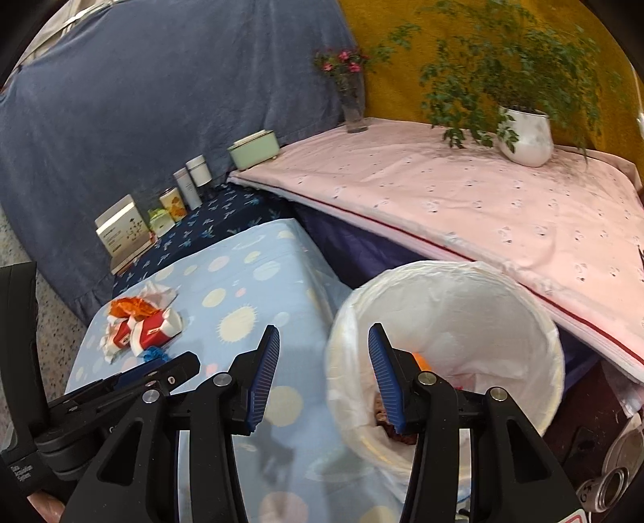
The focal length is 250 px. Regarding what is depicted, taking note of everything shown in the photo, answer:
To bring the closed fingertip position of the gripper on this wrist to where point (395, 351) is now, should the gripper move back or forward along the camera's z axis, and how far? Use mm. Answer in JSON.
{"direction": "back", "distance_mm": 35}

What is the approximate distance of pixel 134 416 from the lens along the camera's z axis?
2.01 inches

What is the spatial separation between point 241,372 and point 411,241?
318 millimetres

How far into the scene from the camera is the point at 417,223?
33.6 cm

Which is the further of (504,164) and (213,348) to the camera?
(504,164)

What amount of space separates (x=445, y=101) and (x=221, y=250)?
0.594 m

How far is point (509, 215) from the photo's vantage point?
30.0 centimetres

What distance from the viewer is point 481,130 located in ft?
1.430

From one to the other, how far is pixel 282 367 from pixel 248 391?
7.95 inches

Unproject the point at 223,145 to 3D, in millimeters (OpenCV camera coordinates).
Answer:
(-442, -547, 931)

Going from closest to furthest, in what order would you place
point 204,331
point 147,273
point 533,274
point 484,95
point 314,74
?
point 533,274, point 204,331, point 484,95, point 147,273, point 314,74

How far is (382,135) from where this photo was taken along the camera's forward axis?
822mm

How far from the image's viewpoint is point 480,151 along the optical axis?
51.5 centimetres

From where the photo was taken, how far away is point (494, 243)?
265 millimetres

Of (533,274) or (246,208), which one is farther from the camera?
(246,208)

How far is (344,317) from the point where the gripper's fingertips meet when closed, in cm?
13.1

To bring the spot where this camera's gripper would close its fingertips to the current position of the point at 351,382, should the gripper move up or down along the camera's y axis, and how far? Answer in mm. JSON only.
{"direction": "down", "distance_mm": 65}

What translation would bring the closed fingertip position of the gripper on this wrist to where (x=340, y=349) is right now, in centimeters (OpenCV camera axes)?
(1.5, 4.0, 10.6)

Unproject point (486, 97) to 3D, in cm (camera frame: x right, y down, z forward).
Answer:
(40.6, -43.2, 40.7)

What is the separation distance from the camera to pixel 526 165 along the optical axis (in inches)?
16.12

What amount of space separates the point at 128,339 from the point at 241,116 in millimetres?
974

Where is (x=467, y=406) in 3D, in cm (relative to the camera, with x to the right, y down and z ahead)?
(5.0, 4.7, 6.6)

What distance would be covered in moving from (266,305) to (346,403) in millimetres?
201

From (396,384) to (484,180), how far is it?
1.603 ft

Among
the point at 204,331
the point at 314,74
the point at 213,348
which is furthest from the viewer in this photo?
the point at 314,74

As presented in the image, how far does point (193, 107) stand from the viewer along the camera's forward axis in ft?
2.500
